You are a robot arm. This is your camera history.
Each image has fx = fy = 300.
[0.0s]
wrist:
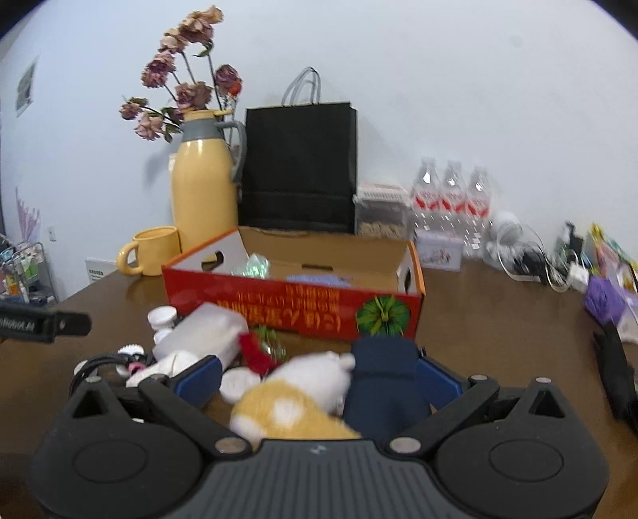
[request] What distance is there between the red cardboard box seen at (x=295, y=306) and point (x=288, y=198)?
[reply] Approx. 14.7 inches
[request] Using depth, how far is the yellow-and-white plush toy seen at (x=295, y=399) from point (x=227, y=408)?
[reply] Approx. 3.6 inches
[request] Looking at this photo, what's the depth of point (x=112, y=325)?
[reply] Approx. 13.7 inches
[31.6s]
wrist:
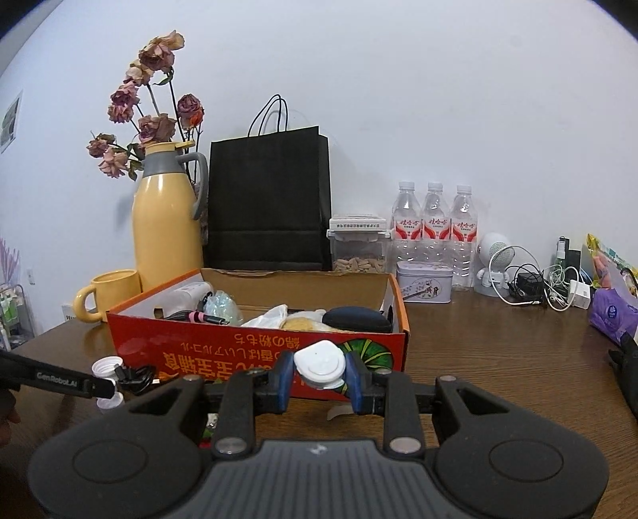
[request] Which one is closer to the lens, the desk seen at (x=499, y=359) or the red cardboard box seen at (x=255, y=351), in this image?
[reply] The red cardboard box
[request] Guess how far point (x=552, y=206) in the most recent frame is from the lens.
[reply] Approx. 20.8 inches
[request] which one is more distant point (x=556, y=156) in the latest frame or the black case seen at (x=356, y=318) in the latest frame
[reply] Point (x=556, y=156) in the latest frame
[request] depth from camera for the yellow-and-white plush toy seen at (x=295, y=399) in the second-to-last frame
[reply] Approx. 7.2 inches
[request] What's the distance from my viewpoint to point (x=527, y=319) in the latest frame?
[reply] Approx. 16.5 inches
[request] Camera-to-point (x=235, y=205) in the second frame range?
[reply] Approx. 22.9 inches
